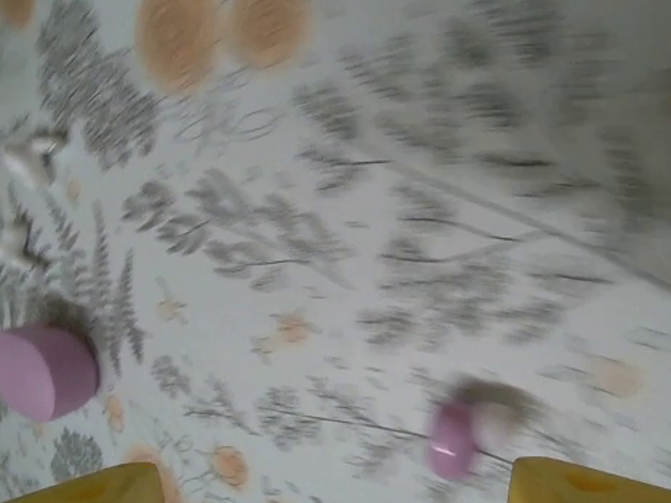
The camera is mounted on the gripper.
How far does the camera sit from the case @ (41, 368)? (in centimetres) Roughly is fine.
It's 24 centimetres away.
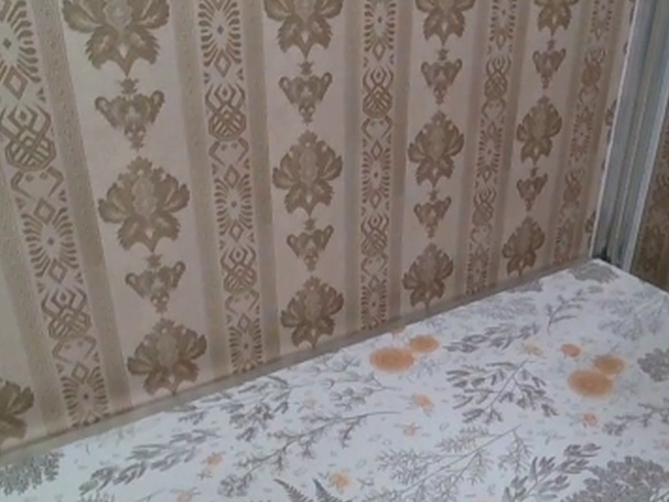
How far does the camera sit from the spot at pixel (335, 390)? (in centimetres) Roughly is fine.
It's 63 centimetres away.
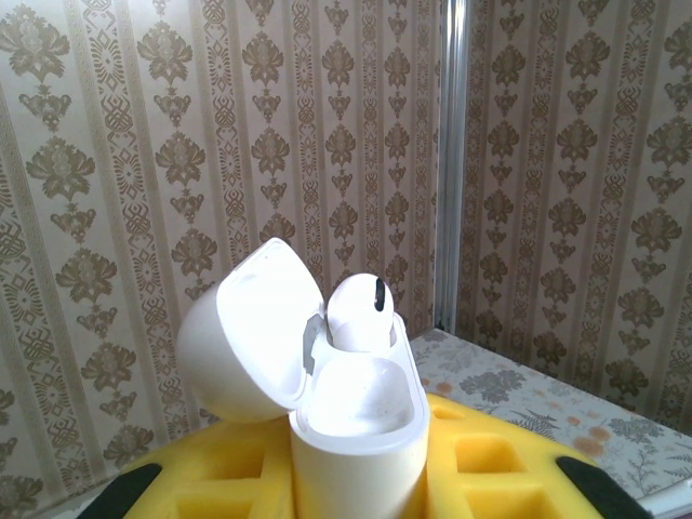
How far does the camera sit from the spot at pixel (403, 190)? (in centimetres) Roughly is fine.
It's 88 centimetres away.
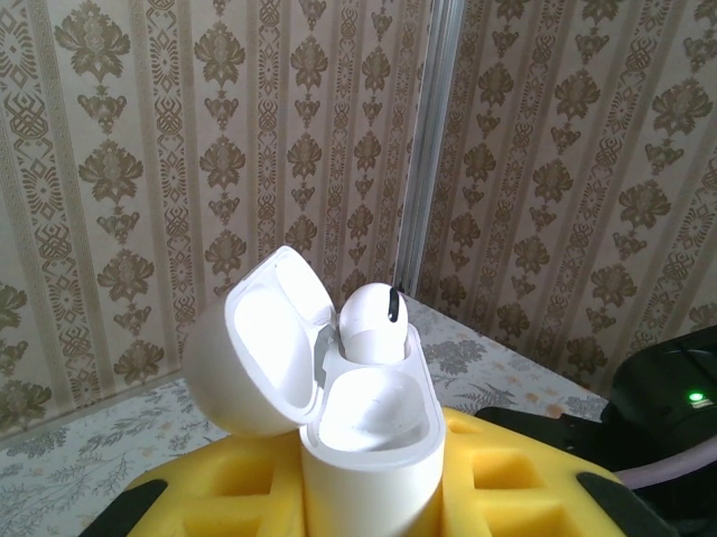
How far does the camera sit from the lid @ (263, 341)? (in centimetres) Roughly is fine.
It's 6 centimetres away.
